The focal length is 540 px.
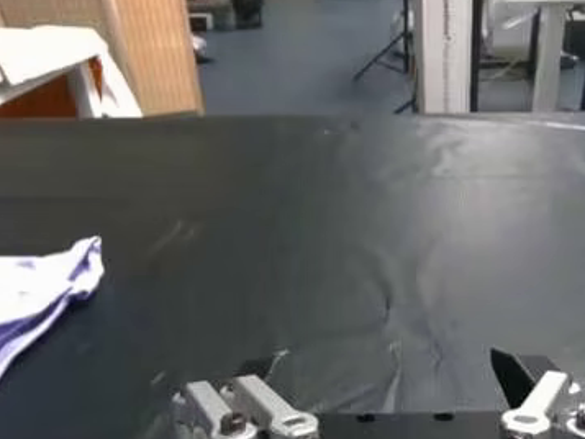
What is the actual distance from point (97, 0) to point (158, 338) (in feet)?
7.06

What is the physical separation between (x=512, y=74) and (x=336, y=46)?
4.808 ft

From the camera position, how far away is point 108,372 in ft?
1.11

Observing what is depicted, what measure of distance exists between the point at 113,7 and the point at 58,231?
1.97 meters

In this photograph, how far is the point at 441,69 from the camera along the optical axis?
4.168 ft

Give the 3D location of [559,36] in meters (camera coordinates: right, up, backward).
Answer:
(0.694, 0.477, -1.330)

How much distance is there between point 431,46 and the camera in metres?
1.25

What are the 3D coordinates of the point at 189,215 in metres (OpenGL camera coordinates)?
(-0.089, 0.003, -0.491)

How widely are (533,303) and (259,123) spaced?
1.364 feet

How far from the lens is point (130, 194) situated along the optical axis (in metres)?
0.54

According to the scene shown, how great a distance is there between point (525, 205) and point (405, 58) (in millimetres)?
3200

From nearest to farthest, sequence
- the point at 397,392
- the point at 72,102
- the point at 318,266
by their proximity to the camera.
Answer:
the point at 397,392 → the point at 318,266 → the point at 72,102

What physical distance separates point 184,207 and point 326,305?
0.20 meters

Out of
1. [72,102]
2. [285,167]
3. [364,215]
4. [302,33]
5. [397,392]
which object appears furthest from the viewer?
[302,33]

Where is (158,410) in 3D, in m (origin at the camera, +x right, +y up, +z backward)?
(-0.073, -0.105, -0.306)

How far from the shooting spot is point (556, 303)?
1.080 feet

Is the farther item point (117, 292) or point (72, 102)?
point (72, 102)

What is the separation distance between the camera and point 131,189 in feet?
1.80

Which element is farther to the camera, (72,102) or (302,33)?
(302,33)

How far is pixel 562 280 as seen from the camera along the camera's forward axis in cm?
34.7

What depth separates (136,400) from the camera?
12.38 inches

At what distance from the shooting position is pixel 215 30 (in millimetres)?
5009

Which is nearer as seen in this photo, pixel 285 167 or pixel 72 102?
pixel 285 167
